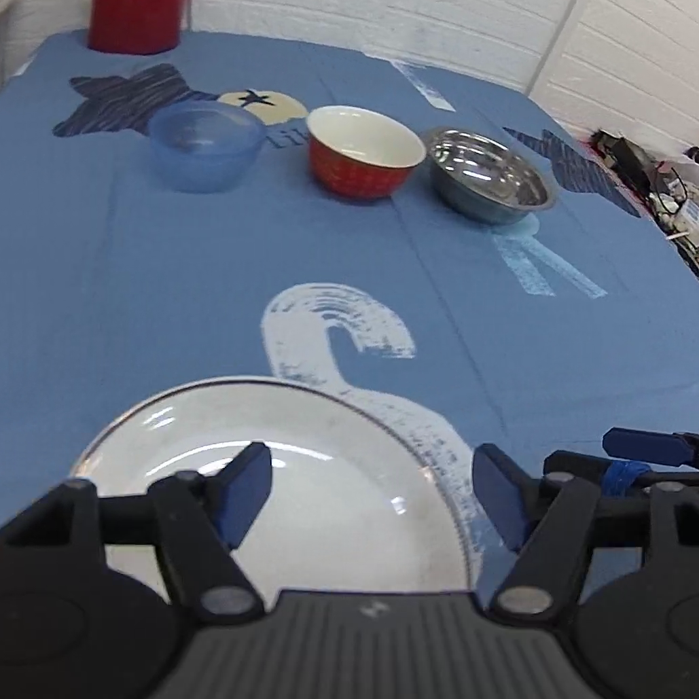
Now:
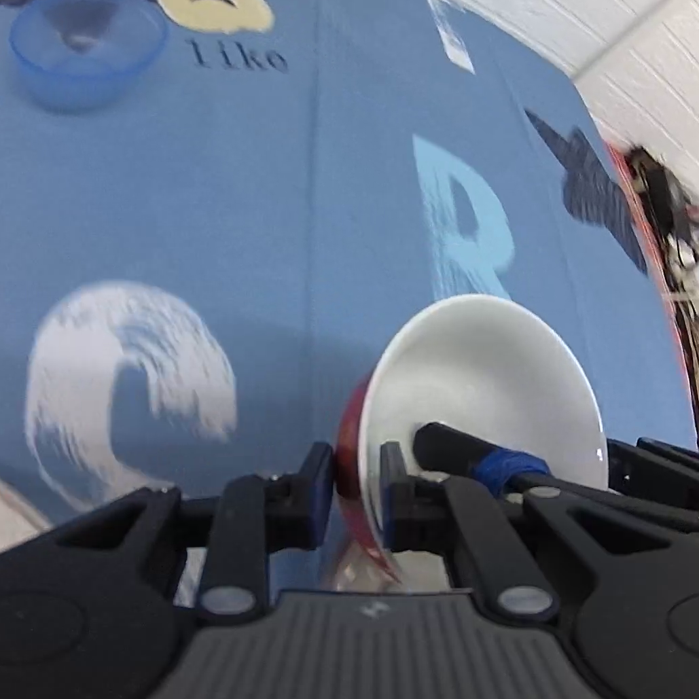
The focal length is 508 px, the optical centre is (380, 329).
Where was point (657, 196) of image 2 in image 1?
[627, 164]
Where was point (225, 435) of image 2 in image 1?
[411, 355]
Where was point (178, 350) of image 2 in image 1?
[362, 314]
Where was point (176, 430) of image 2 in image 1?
[380, 358]
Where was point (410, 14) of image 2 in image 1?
[391, 82]
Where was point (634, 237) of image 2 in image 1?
[620, 195]
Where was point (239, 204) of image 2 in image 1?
[354, 225]
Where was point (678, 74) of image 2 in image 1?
[606, 58]
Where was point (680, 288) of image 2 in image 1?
[673, 230]
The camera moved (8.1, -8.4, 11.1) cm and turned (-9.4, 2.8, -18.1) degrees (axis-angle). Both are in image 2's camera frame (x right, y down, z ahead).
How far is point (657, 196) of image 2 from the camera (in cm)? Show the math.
Same point in image 1: (627, 164)
Lens distortion: too large to triangulate
Depth ≈ 84.5 cm
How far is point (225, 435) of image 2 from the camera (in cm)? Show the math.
Same point in image 1: (411, 355)
Lens distortion: too large to triangulate
Depth ≈ 23.0 cm
